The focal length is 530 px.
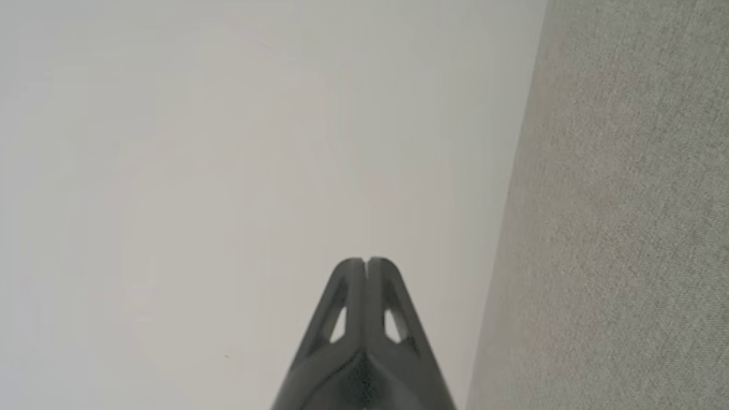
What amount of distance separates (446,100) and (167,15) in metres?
0.31

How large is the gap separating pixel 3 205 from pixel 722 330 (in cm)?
66.4

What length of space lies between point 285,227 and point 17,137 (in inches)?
11.82

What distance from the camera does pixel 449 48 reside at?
57.4 cm

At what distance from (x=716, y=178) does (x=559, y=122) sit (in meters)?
0.14

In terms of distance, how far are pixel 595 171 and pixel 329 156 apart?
37.7 cm

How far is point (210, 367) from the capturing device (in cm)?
71.6

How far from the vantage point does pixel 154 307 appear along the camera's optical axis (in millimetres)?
676

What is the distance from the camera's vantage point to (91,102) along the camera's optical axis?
543 millimetres

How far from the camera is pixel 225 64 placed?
0.55 m

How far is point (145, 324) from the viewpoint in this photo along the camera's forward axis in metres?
0.69

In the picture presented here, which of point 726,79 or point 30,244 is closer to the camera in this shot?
point 726,79

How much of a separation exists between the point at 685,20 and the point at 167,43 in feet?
1.55

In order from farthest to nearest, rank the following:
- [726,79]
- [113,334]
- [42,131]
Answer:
1. [113,334]
2. [42,131]
3. [726,79]

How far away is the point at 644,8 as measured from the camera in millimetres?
222

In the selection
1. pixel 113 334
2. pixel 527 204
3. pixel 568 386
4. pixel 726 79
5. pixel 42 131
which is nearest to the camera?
pixel 726 79

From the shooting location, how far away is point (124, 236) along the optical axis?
624mm

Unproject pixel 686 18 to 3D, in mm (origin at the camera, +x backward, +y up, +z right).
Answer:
(-195, 69, 120)

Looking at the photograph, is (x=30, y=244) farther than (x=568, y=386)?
Yes

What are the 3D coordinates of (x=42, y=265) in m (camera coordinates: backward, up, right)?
(-0.630, -0.072, -0.383)

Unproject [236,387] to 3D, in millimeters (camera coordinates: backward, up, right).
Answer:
(-730, -247, -173)

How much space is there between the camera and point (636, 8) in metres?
0.23
